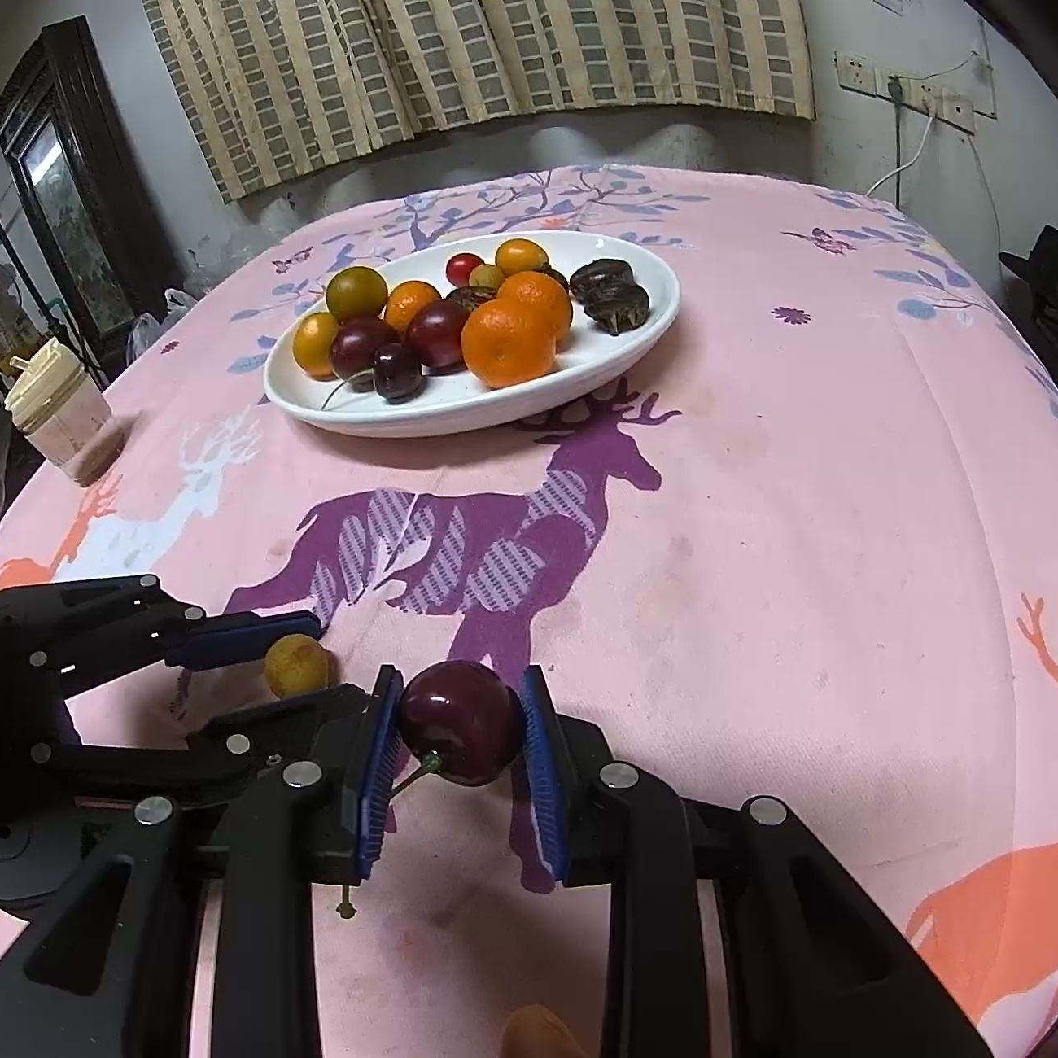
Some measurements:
> Measured horizontally, which is nearer the left border of the photo: the green-yellow fruit near <298, 666> or the orange near <506, 339>?
the green-yellow fruit
> Moving straight from the camera at a steady speed, which of the dark fruit near <461, 714> or the orange near <506, 339> would be reached sooner?
the dark fruit
> Two claims: the dark fruit near <461, 714> is to the left of the green-yellow fruit near <298, 666>, or the dark fruit near <461, 714> is to the right of the green-yellow fruit near <298, 666>, from the camera's view. Which direction appears in the false claim: left or right?
left
> Which has less clearance from the photo's bottom edge, the green-yellow fruit near <298, 666> or the orange near <506, 339>?
the green-yellow fruit
